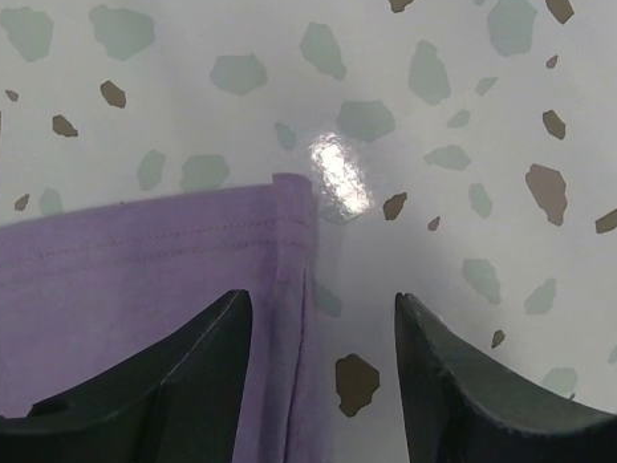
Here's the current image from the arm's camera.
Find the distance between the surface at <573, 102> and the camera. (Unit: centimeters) 16.3 cm
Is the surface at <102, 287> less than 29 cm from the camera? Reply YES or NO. YES
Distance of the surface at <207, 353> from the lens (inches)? 4.1 in
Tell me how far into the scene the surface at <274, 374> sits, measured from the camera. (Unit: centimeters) 16.8 cm
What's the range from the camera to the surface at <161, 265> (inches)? 6.9 in
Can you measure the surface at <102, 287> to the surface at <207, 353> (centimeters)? 8.9 cm
